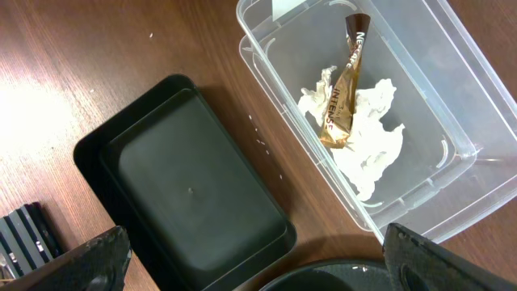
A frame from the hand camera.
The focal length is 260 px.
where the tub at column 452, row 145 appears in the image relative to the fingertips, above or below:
above
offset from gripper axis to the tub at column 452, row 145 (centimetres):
right 26.6 and down 8.5
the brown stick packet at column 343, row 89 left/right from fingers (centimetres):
right 10.8
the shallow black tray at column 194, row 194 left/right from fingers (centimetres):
left 9.1
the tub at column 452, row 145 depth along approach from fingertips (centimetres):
25.1
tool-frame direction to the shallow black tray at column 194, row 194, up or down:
down
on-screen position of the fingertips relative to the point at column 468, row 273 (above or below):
above
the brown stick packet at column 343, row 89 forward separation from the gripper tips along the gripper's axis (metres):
0.261
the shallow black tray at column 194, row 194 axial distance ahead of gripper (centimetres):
23.1
